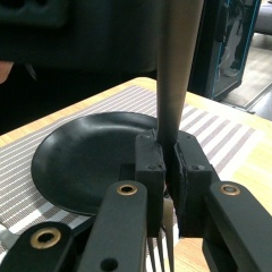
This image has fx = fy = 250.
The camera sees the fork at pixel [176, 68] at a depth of 6 centimeters.
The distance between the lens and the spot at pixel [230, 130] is 42 centimeters.
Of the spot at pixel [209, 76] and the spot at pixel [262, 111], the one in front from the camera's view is the spot at pixel [209, 76].
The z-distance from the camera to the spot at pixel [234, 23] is 154 centimeters.
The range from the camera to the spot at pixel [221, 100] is 189 centimeters.
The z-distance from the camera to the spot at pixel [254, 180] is 32 centimeters.
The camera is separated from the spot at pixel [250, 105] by 182 centimeters.
